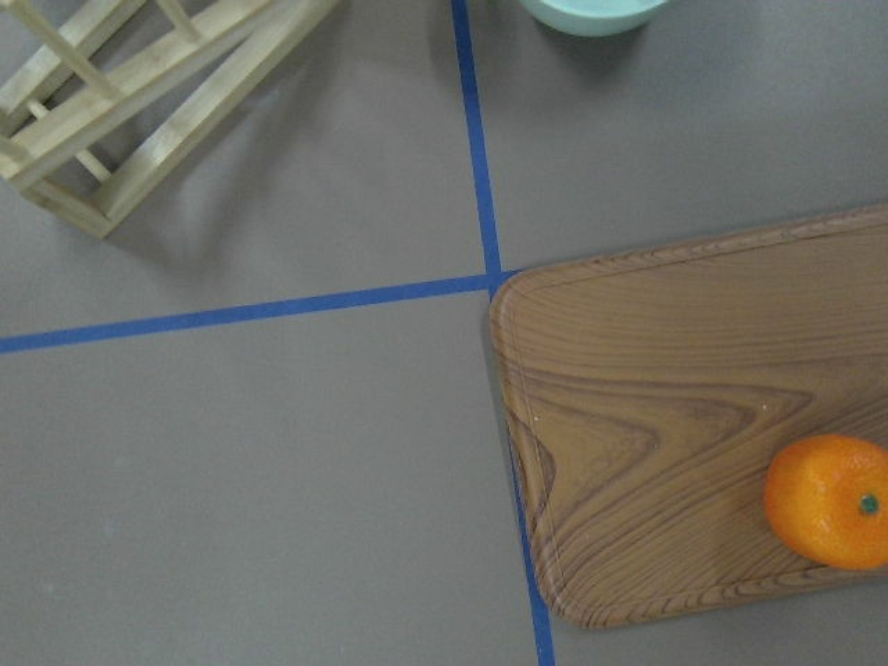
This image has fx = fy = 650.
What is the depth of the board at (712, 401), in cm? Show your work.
Real span ≈ 21.5 cm
Endpoints: (683, 243), (749, 600)
Apparent span = √((749 - 683)² + (600 - 243)²) = 363 px
Depth = focal length · real span / apparent span = 650 · 21.5 / 363 = 38.5 cm
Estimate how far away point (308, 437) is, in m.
0.407
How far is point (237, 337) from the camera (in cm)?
41.7
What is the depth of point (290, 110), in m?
0.434
